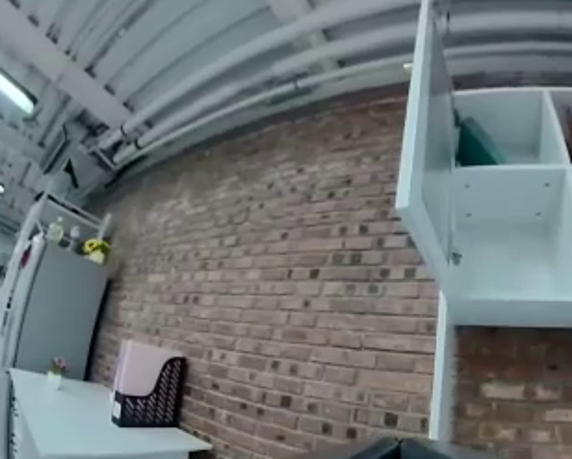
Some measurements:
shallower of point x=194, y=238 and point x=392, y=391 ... point x=392, y=391
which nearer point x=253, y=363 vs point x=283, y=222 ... point x=253, y=363
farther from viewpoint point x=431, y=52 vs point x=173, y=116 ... point x=173, y=116
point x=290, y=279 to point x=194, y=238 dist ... 76.7 cm
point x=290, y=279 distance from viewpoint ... 109.4 cm
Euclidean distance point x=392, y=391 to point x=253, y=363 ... 54.4 cm
